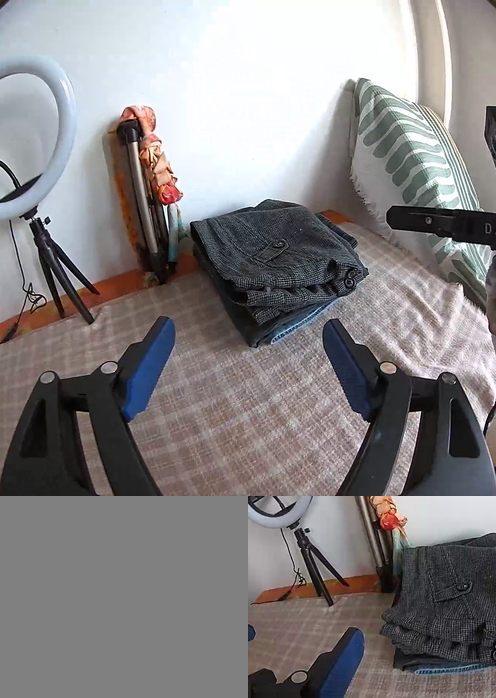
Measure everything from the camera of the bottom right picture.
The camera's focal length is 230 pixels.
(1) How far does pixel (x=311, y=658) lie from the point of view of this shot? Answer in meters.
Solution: 0.514 m
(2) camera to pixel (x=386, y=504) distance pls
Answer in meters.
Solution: 0.436 m
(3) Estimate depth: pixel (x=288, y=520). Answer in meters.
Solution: 0.511 m
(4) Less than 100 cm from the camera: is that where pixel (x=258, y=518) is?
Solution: yes
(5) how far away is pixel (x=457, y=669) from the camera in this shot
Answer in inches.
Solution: 13.1 in
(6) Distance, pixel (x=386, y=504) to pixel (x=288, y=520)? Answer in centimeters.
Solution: 25.0 cm
